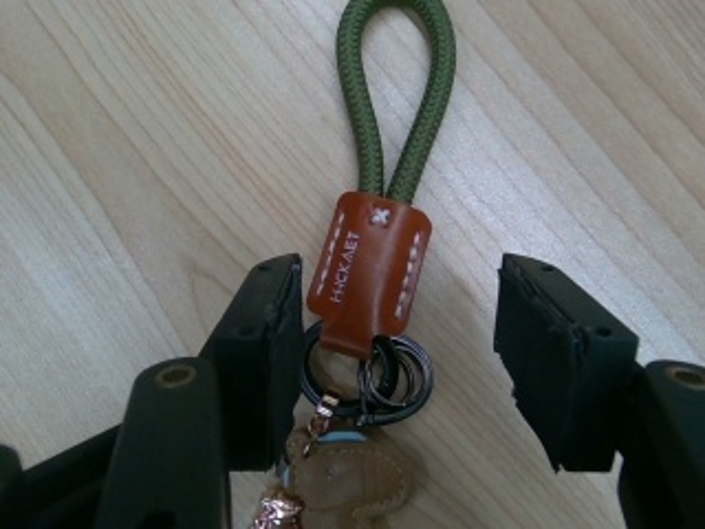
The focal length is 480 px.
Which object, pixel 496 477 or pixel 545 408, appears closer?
pixel 545 408

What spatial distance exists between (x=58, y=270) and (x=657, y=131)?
17.4cm

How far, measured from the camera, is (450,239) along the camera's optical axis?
0.431ft

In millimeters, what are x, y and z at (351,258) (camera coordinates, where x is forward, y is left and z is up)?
(118, 0, 1)

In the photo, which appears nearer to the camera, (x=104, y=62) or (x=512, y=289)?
(x=512, y=289)

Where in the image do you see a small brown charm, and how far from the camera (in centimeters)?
(346, 472), 12.4 centimeters

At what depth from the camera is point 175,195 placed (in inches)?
5.45

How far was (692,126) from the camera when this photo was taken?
0.420 feet

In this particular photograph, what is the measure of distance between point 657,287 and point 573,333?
7.5 cm

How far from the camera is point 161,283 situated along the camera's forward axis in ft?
0.45

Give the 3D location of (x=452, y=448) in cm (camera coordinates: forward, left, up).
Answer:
(12.8, -2.7, -5.0)

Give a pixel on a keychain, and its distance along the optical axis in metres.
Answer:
(371,274), 0.117 metres

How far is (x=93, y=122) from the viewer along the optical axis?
5.58 inches

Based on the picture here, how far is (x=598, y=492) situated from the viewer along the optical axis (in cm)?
12.5

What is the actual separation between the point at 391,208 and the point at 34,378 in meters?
0.11

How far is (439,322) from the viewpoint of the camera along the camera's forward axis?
0.13 metres

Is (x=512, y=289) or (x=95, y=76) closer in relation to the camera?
(x=512, y=289)

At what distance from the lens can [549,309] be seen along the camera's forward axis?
78mm

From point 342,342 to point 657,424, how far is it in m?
0.07
